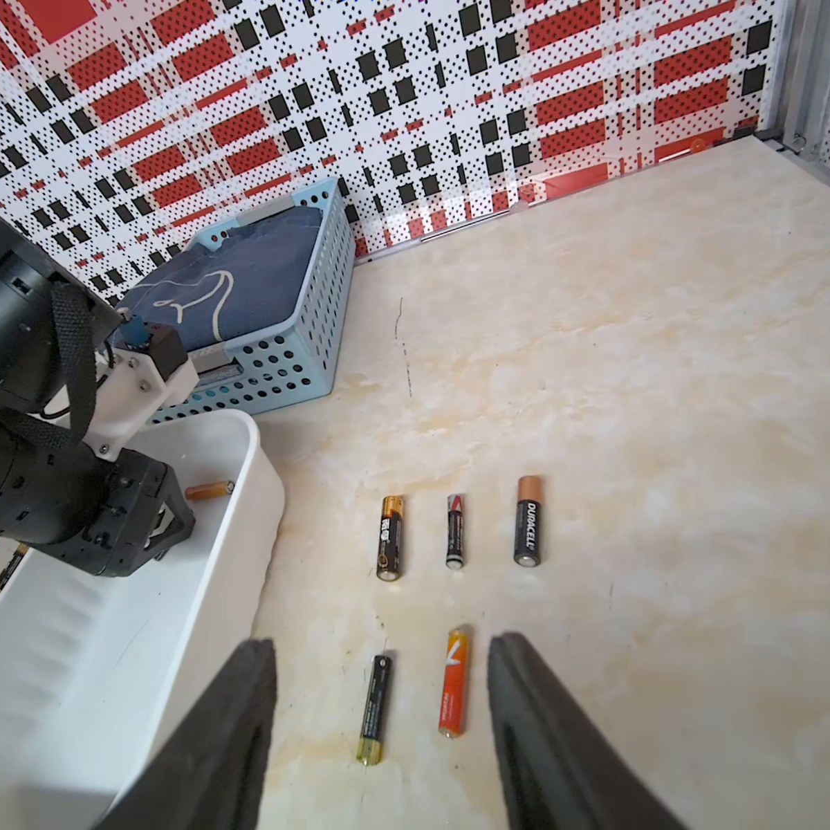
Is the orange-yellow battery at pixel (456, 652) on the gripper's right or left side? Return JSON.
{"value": "right"}

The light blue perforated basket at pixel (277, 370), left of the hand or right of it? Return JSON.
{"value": "left"}

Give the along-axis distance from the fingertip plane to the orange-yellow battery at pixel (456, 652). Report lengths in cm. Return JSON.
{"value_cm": 9.5}

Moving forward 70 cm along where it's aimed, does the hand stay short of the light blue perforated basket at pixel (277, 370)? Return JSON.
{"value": false}

